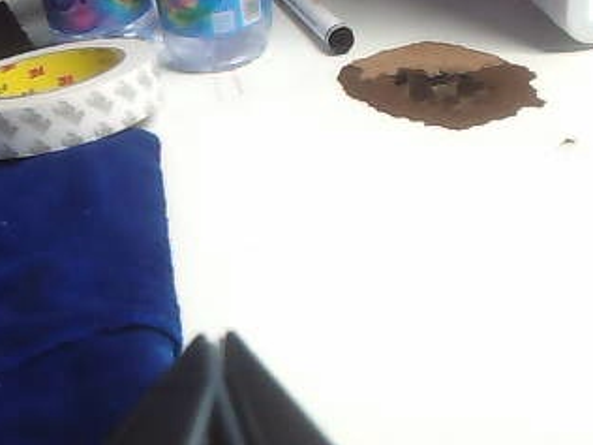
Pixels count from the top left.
How far does the camera sit from the surface at [366, 143]? Answer in a sentence.
=> The camera sees the surface at [366, 143] at a depth of 41.5 cm.
Which is closer: the surface at [233, 57], the surface at [547, 136]? Answer in a sentence.
=> Of the surface at [233, 57] and the surface at [547, 136], the camera is closer to the surface at [547, 136].
How far is the surface at [226, 233] from where the picture was taken? Answer in a sentence.
=> Looking through the camera, the surface at [226, 233] is about 37.0 cm away.
